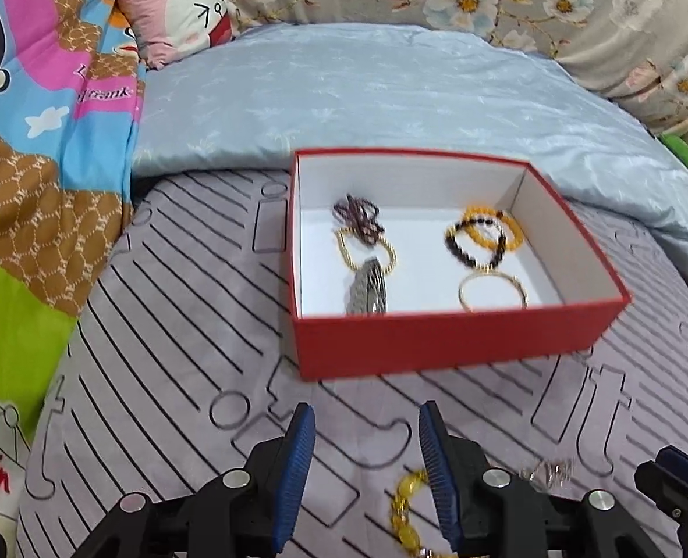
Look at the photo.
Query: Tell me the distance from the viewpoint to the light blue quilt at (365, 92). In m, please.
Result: 0.487 m
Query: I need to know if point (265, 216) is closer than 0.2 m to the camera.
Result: no
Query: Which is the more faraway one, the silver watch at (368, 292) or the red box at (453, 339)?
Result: the silver watch
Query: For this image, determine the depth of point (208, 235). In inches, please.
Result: 12.1 in
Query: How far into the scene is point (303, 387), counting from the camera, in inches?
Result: 8.5 in
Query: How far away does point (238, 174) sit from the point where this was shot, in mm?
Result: 377 mm
